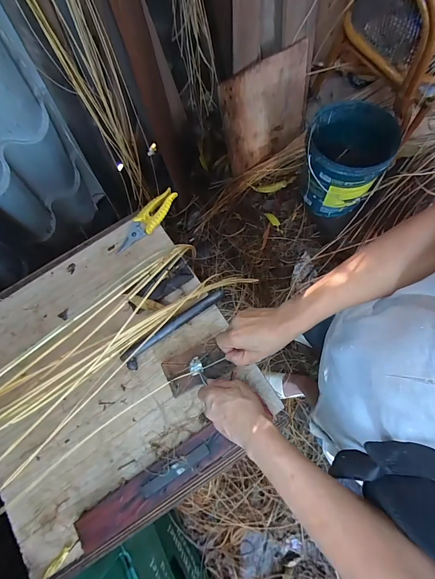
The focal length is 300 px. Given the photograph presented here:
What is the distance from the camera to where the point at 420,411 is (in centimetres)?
24.8

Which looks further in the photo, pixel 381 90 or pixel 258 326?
pixel 381 90

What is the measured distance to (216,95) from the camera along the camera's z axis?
44.11 inches

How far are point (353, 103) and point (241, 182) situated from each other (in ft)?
1.83

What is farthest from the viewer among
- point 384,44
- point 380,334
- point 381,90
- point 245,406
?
point 381,90

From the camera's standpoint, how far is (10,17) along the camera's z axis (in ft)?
1.82

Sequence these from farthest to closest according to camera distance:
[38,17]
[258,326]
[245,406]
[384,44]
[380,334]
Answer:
[384,44], [38,17], [258,326], [245,406], [380,334]

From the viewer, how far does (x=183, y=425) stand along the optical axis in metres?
0.51

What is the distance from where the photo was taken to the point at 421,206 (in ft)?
4.00

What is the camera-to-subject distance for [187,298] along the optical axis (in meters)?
0.55

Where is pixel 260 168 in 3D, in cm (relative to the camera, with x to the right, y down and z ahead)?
(20.6, -57.9, 143.1)

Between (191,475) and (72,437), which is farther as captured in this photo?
(72,437)

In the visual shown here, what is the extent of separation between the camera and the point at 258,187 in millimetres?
1453

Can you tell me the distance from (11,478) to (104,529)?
19.0 cm

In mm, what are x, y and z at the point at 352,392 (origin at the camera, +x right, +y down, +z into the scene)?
(163, 124, 362)

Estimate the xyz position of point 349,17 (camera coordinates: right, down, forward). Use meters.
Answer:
(0.445, -0.923, 1.011)

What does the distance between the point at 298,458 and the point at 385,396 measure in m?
0.12

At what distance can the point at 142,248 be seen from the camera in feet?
2.00

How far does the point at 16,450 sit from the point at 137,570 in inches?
18.04

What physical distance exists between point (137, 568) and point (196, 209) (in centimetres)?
127.0

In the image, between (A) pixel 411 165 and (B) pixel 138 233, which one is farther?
(A) pixel 411 165

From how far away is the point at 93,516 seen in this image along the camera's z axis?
1.529 ft

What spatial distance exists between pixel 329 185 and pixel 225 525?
1.26 metres
